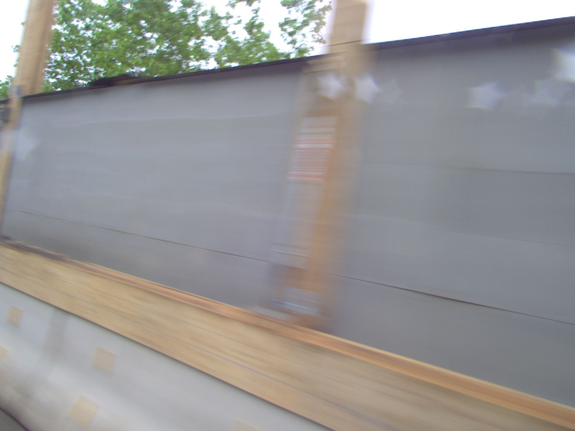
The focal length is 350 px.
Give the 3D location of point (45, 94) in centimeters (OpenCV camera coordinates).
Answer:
(-264, -127, 383)

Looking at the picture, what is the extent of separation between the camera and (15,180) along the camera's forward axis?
13.0ft

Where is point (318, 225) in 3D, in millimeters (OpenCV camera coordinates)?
(191, 58, 2107)

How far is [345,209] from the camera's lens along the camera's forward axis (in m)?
2.04

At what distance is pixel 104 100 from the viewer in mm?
3279

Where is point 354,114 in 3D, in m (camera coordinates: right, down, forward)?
(0.39, -0.56, 2.06)

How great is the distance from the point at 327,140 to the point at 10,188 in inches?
152

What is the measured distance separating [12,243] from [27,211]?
76 cm

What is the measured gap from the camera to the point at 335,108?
6.91 ft

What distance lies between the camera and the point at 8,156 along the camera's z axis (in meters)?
4.08

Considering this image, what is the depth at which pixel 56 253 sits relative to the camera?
3334 mm

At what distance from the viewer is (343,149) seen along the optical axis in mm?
2090

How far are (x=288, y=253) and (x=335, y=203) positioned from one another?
0.40 metres

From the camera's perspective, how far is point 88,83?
3.36 m

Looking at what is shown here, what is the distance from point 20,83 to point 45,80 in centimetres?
31

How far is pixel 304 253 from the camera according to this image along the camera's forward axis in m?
2.09

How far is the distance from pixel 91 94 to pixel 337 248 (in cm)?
289

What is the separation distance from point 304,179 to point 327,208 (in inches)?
8.8
